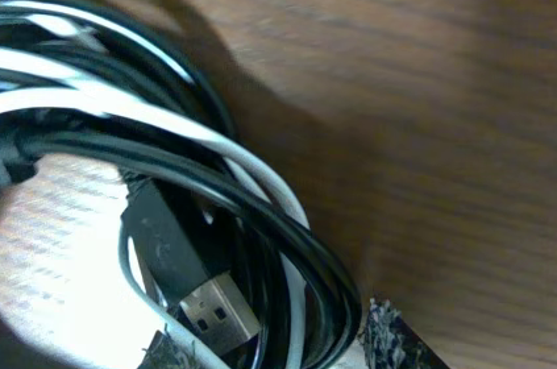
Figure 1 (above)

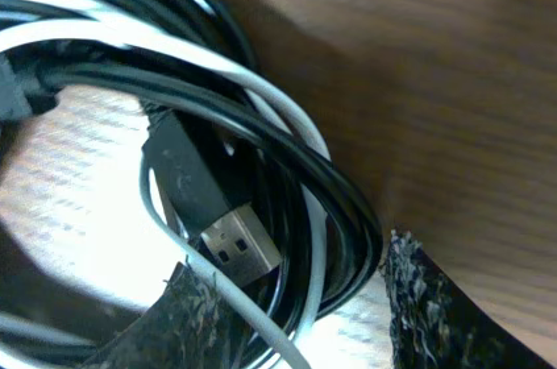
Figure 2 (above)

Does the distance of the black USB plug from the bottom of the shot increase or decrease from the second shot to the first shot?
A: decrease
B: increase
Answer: A
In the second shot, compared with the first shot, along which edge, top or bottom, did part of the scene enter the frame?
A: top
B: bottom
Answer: B
